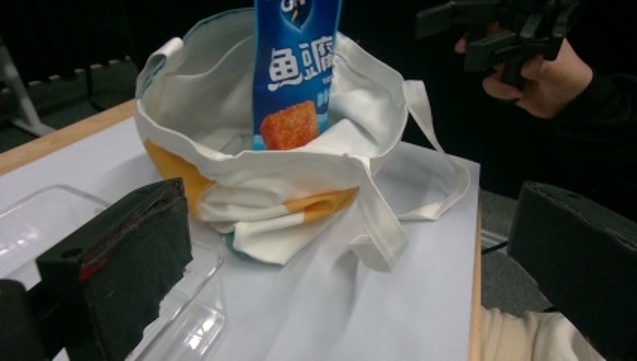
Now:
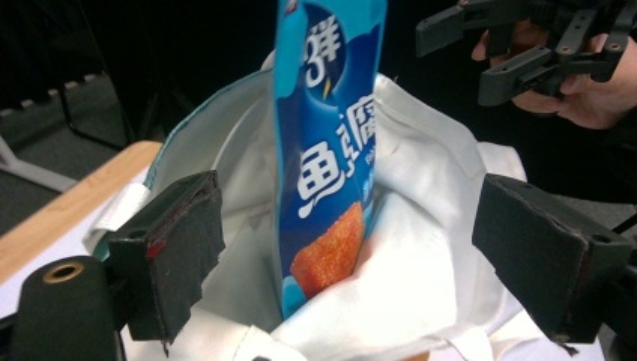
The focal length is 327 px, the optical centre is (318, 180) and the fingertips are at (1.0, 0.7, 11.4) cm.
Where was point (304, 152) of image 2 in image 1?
[276, 51]
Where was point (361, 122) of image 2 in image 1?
[321, 54]
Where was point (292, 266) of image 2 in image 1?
[261, 127]
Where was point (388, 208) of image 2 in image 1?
[339, 124]
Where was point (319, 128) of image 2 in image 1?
[287, 39]
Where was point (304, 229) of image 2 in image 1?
[271, 99]
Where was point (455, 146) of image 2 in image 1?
[393, 90]
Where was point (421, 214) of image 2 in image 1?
[364, 135]
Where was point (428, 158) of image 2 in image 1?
[376, 101]
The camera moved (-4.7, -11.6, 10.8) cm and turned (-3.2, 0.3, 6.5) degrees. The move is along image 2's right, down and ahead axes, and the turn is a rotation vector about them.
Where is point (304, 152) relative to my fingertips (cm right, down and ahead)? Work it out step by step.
In image 1: (276, 51)
Lens distortion: small
Corrected for the turn = (276, 51) rotated by (3.2, -0.3, -6.5) degrees = (258, 35)
Parallax in y = 35 - 152 = -117 px
Pixels from centre = 35 - 180 = -145 px
Depth = (focal length * move down - pixels from centre * move ahead) / parallax = (327 * (-11.6) - (-145) * 10.8) / (-117) = (-3793.2 - (-1566)) / (-117) = -2227.2 / (-117) = 19.0 cm
Right of the camera = (x - centre x) * depth / focal length = (304 - 318) * 19.0 / 327 = -0.8 cm
Down from the camera = (y - centre y) * depth / focal length = (152 - 180) * 19.0 / 327 = -1.6 cm
From the fingertips = (right, down, depth) - fingertips = (-0.8, -1.6, 19.0) - (1.0, 0.7, 11.4) = (-1.8, -2.3, 7.6) cm
Would closing now pinch that exact spot? no
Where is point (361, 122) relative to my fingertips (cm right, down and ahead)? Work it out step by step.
In image 1: (321, 54)
Lens distortion: small
Corrected for the turn = (321, 54) rotated by (3.2, -0.3, -6.5) degrees = (304, 33)
Parallax in y = 33 - 122 = -89 px
Pixels from centre = 33 - 180 = -147 px
Depth = (focal length * move down - pixels from centre * move ahead) / parallax = (327 * (-11.6) - (-147) * 10.8) / (-89) = (-3793.2 - (-1587.6)) / (-89) = -2205.6 / (-89) = 24.8 cm
Right of the camera = (x - centre x) * depth / focal length = (361 - 318) * 24.8 / 327 = 3.3 cm
Down from the camera = (y - centre y) * depth / focal length = (122 - 180) * 24.8 / 327 = -4.4 cm
From the fingertips = (right, down, depth) - fingertips = (3.3, -4.4, 24.8) - (1.0, 0.7, 11.4) = (2.3, -5.1, 13.4) cm
Would closing now pinch that exact spot? no
